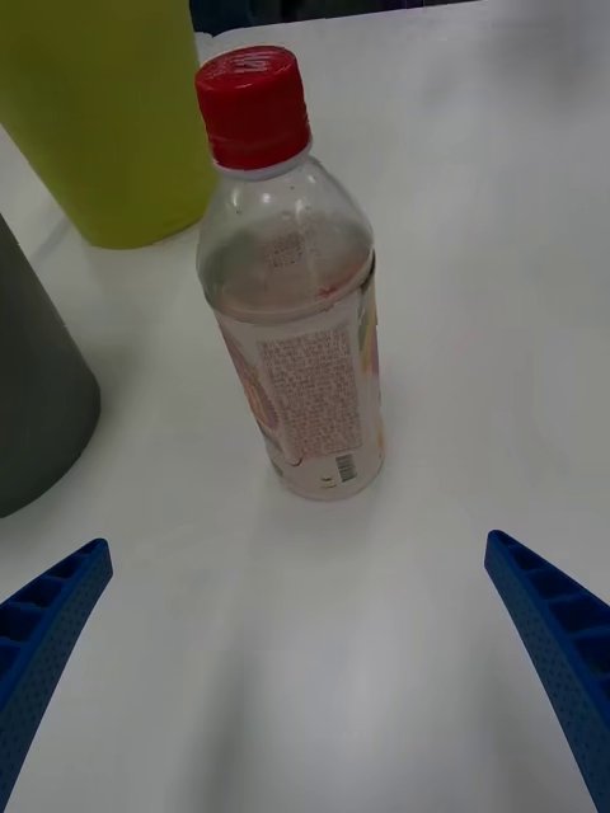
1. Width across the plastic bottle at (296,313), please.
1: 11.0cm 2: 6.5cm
2: 6.5cm
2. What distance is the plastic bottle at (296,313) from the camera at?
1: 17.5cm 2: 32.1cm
1: 17.5cm
